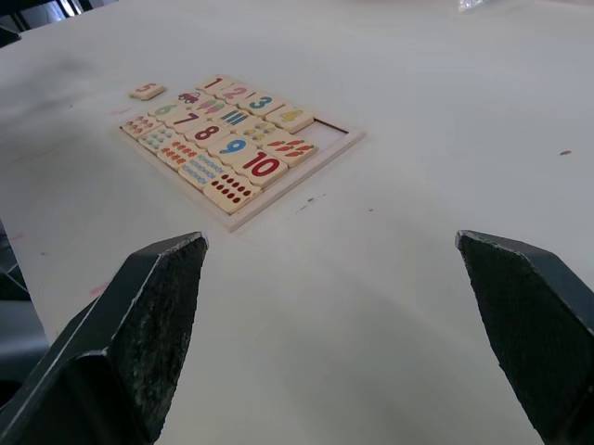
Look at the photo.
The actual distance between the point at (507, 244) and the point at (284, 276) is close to 0.128 metres.
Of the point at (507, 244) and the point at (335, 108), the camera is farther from the point at (335, 108).
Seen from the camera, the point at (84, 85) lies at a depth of 0.436 metres.
